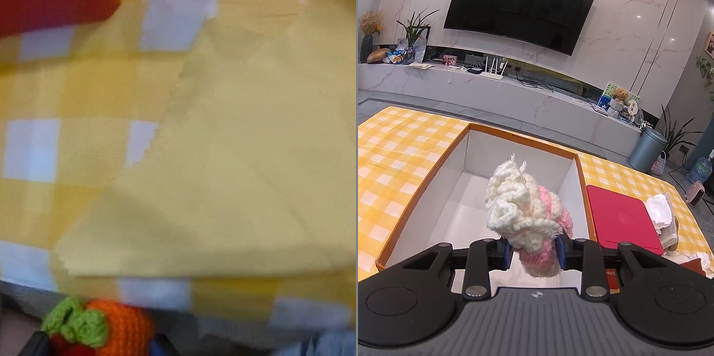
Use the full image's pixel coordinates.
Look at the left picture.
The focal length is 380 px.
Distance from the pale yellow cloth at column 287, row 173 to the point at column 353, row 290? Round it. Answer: roughly 6 centimeters
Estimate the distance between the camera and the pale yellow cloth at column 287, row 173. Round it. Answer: roughly 15 centimeters
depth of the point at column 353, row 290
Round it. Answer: roughly 14 centimeters
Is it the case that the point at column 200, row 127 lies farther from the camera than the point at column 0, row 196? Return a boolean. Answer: false
